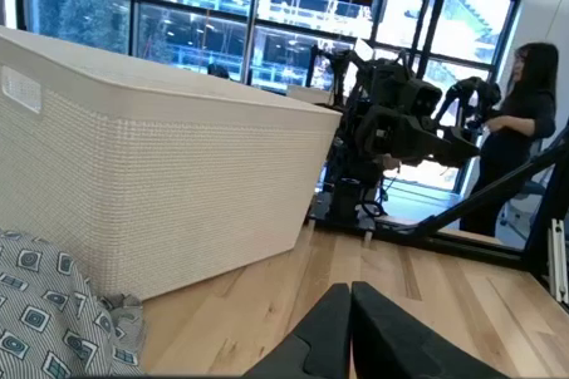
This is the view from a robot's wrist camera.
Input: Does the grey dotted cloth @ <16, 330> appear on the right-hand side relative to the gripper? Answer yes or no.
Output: no
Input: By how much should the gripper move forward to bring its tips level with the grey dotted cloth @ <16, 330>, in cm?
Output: 10.7 centimetres along the approach axis.
